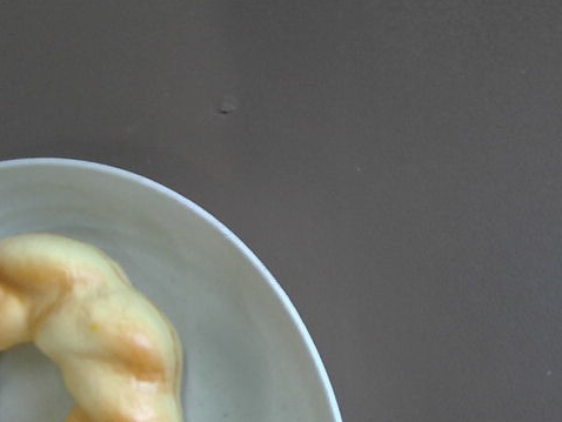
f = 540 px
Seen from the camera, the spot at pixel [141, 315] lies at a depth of 153 mm.
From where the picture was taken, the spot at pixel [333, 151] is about 171 mm away.
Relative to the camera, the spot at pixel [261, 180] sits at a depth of 175 mm.
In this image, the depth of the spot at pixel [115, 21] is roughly 191 mm.
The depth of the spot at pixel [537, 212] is 156 mm.
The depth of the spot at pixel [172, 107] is 184 mm.
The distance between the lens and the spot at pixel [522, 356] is 154 mm.
